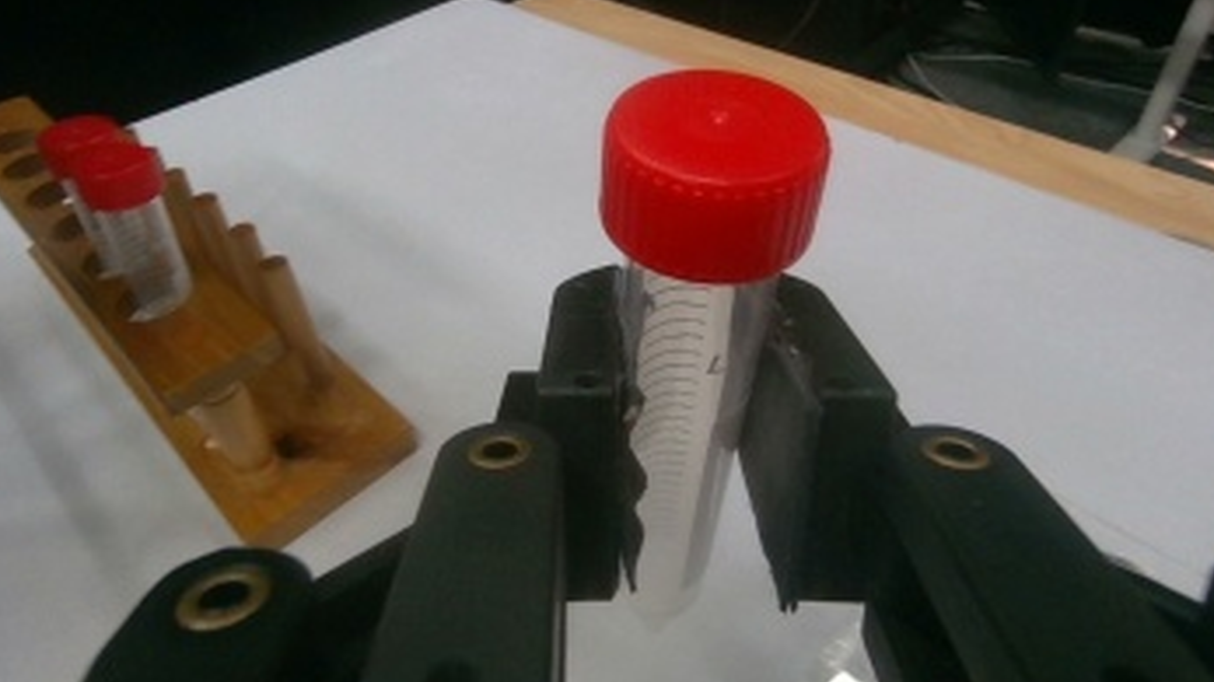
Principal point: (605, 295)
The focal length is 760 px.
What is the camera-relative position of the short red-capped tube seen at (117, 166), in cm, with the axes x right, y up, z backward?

(-13.3, 3.5, -20.6)

